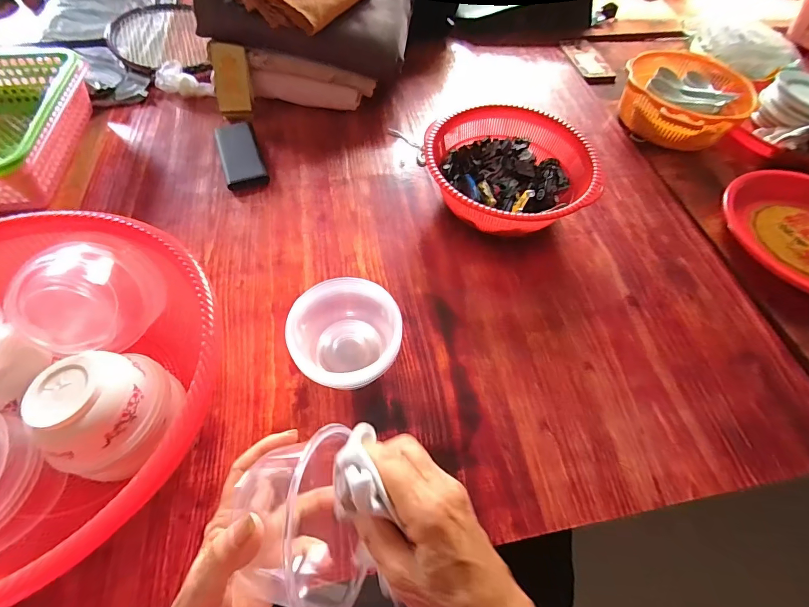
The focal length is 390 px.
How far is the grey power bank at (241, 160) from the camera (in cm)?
63.3
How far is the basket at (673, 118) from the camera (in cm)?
71.4
